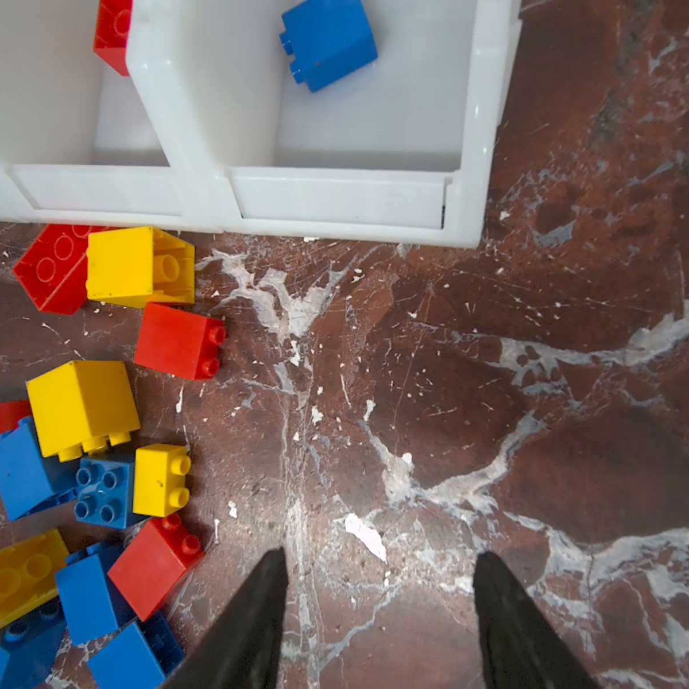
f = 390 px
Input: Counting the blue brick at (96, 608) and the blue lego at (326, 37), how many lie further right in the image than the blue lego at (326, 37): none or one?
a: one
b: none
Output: b
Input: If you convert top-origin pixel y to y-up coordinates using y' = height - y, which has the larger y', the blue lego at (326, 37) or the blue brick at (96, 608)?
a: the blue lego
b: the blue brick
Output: a
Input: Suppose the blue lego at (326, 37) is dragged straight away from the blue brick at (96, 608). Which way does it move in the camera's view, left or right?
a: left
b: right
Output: b
